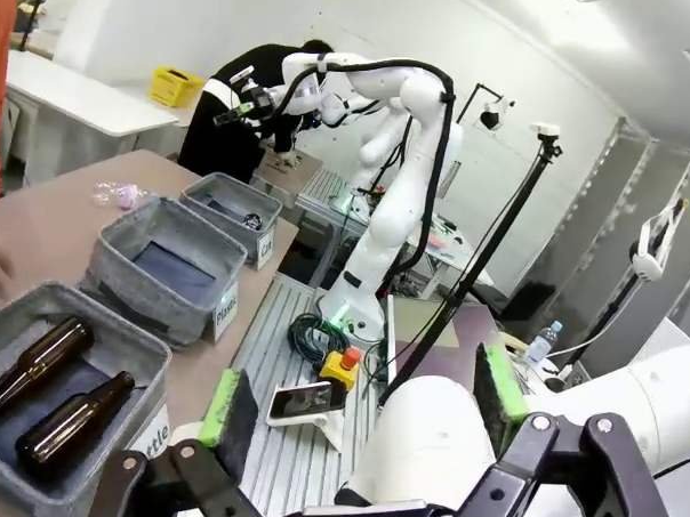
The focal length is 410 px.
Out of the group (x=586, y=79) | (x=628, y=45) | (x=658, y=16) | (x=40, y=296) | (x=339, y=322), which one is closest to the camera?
(x=40, y=296)

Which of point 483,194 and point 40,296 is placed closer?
point 40,296

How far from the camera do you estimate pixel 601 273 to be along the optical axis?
2.882 m

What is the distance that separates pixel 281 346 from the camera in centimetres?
98.7

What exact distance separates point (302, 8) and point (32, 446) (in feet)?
12.071

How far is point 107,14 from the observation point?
5.509ft

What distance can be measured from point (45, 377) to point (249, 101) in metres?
0.871

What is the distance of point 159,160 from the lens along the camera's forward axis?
1.227m

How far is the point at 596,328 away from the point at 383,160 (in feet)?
4.268

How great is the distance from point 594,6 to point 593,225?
6.250 feet

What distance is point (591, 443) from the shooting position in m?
0.083

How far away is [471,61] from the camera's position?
317.8cm

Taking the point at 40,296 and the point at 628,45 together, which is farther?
the point at 628,45

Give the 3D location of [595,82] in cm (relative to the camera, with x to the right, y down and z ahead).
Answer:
(226.3, -158.5, 302.1)

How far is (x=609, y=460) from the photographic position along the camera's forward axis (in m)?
0.074

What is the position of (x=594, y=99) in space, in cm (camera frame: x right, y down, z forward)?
(229.9, -146.0, 313.6)

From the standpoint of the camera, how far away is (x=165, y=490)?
86 mm

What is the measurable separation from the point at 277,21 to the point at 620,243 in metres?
3.422

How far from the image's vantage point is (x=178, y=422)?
1.644 ft

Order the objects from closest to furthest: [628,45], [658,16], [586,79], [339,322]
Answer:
[339,322] → [658,16] → [628,45] → [586,79]

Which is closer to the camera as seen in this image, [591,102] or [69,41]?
[69,41]

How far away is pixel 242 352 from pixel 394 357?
40.5 cm

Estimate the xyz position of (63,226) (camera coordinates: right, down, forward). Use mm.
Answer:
(-565, -65, 697)
